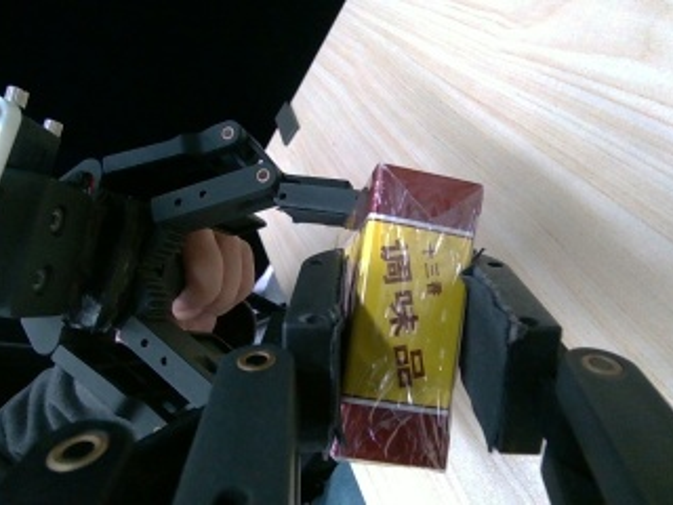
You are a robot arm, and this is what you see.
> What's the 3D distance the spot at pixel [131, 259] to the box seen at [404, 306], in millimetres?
Just about 117 millimeters.
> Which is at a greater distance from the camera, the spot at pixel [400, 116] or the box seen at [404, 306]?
It's the spot at pixel [400, 116].
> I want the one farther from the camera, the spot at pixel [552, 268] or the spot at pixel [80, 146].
the spot at pixel [80, 146]
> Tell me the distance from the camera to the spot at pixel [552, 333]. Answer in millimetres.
It's roughly 69 millimeters from the lens.
